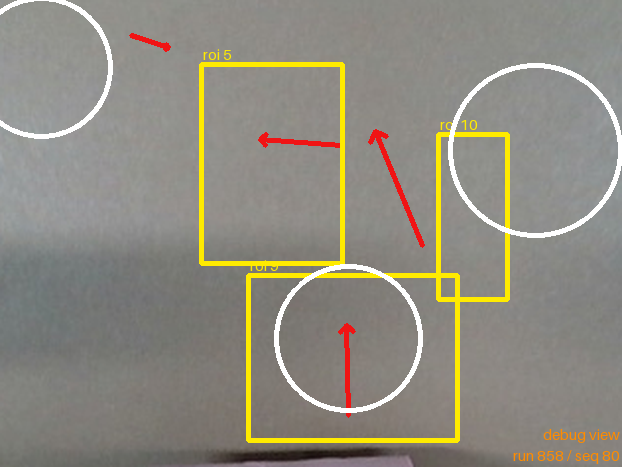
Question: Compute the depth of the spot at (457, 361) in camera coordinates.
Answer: approximately 7.2 inches

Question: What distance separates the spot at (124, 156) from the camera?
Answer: approximately 7.6 inches

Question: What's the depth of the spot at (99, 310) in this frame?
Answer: approximately 7.7 inches

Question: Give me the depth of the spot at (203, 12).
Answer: approximately 7.5 inches

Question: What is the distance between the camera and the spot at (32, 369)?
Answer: approximately 7.8 inches

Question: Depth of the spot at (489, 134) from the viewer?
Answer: approximately 7.1 inches

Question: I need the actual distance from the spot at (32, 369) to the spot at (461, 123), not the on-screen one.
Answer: approximately 4.9 inches

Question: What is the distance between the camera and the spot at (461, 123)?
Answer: approximately 7.2 inches

